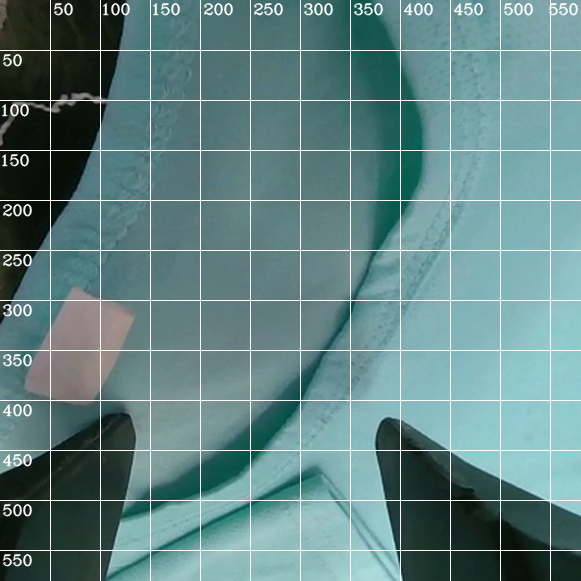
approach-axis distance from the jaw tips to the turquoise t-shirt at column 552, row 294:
37mm.
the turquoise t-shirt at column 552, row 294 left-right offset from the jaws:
Right: 84mm.
